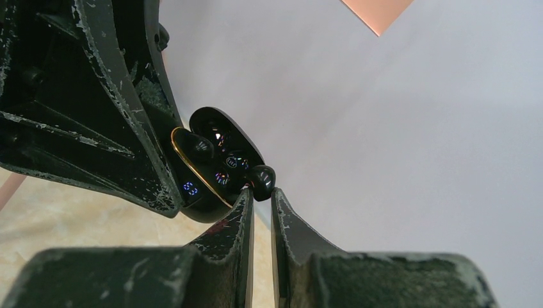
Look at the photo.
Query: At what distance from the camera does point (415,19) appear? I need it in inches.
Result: Maybe 17.9 inches.
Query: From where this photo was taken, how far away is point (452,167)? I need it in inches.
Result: Around 19.3 inches.
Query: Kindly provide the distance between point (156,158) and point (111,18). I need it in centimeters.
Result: I get 5.8 centimeters.
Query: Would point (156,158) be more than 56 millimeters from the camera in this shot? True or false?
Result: True
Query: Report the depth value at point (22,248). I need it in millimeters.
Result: 353 millimeters from the camera.
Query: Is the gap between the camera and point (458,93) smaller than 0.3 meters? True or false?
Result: False
